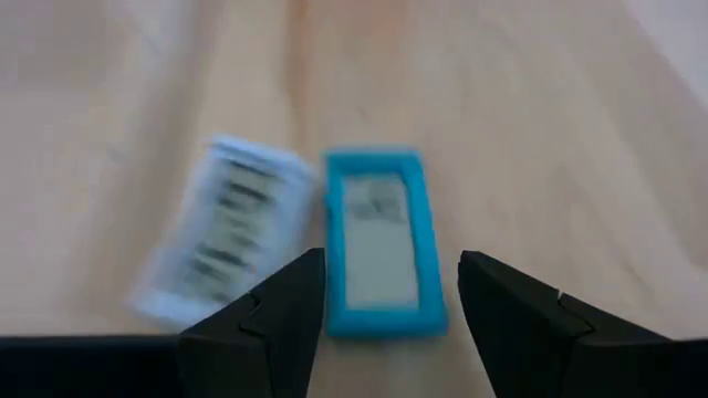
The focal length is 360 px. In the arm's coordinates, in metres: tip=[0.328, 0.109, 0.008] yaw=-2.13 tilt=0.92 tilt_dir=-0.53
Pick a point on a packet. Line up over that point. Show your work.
Packet: pixel (376, 243)
Spot straight below the gripper: (391, 265)
Offset right in the picture ≈ -0.005 m
Offset up in the picture ≈ 0.008 m
Picture right, in the arm's axes = (cos(yaw), sin(yaw)) = (cos(-2.13), sin(-2.13)) = (-0.531, -0.848)
Picture up, in the arm's axes = (-sin(yaw), cos(yaw)) = (0.848, -0.531)
Move = offset right × picture right + offset up × picture up = -0.005 × (-0.531, -0.848) + 0.008 × (0.848, -0.531) = (0.009, 0.000) m
New position = tip + move = (0.328, 0.109) + (0.009, 0.000) = (0.337, 0.109) m
Length of the move = √(0.009² + 0.000²) = 0.009 m
Lined up already (within 0.02 m)? 0.009 < 0.02, so yes
